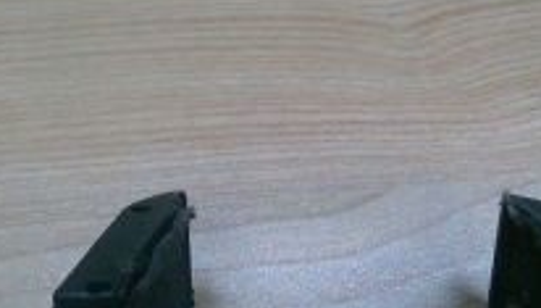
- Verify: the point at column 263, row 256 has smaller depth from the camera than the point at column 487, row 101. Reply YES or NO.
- YES
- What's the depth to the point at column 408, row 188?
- 0.120 m
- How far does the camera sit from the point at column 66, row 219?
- 0.118 m
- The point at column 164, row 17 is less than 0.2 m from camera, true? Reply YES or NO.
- YES
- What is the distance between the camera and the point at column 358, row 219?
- 0.116 m
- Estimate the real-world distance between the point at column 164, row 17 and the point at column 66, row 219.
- 0.061 m
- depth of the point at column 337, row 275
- 0.109 m
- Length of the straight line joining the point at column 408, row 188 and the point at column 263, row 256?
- 0.034 m
